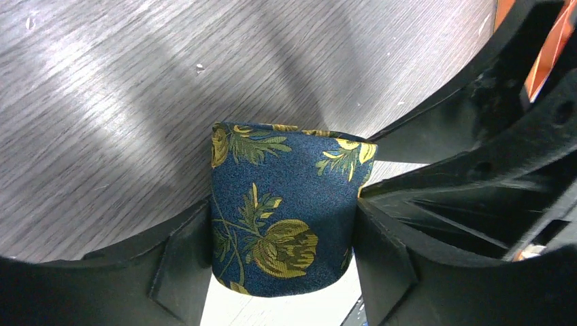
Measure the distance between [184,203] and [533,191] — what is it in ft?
0.485

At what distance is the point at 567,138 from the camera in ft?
0.277

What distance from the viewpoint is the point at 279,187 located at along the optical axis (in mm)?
103

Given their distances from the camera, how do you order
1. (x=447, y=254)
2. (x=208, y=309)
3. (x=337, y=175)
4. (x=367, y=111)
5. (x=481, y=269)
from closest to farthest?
(x=481, y=269) < (x=447, y=254) < (x=337, y=175) < (x=208, y=309) < (x=367, y=111)

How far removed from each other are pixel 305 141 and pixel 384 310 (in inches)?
2.43

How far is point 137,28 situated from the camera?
104 millimetres

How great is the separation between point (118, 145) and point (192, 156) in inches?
1.22

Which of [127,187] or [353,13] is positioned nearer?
[127,187]

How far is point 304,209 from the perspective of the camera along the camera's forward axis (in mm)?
105

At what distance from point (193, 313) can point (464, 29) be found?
33.3cm

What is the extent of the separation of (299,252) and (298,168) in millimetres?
32

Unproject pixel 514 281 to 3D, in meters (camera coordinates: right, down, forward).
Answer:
(0.035, 0.018, 0.045)

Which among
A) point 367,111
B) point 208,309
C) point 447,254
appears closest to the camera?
point 447,254

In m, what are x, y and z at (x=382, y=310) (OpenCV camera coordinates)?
(0.032, 0.049, 0.099)

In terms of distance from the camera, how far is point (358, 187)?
0.117 metres

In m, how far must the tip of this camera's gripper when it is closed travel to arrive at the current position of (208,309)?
0.085

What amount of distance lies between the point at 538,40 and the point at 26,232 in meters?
0.214

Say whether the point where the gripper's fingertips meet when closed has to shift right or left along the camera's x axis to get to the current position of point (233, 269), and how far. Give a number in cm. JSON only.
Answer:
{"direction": "left", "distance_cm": 1.8}

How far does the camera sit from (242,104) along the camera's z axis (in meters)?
0.144

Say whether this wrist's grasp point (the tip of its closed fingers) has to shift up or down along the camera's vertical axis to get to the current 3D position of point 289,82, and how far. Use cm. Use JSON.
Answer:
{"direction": "up", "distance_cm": 6.2}

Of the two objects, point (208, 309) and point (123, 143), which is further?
point (208, 309)

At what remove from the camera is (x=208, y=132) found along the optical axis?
136 mm

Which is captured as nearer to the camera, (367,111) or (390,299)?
(390,299)

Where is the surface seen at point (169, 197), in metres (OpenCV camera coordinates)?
(-0.054, 0.015, 0.133)

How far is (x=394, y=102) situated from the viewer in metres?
0.241

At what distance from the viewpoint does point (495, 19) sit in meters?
0.333

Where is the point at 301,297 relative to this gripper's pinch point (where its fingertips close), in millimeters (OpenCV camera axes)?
(13, 91, 92)
